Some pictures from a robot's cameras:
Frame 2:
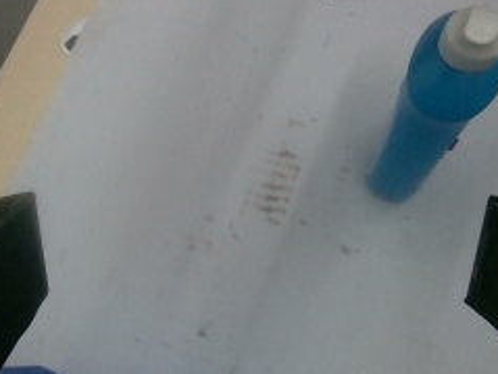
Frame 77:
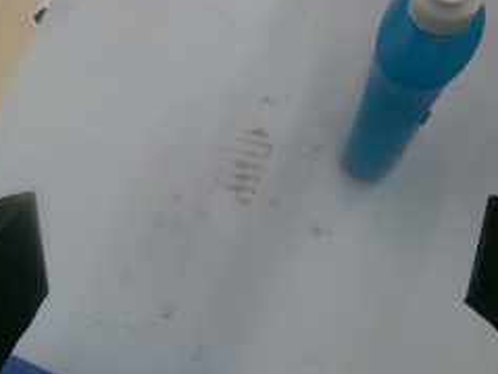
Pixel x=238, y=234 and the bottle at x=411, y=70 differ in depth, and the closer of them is the bottle at x=411, y=70.
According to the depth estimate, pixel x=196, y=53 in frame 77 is 450mm from the camera.
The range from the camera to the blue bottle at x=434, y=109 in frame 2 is 272mm.
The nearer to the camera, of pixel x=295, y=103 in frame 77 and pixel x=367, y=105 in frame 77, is pixel x=367, y=105 in frame 77.
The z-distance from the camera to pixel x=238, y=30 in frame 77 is 455mm.
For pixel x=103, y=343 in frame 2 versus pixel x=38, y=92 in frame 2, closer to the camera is pixel x=103, y=343 in frame 2.
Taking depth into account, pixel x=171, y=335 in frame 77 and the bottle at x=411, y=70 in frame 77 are 266mm apart.
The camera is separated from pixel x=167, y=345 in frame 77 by 367mm.
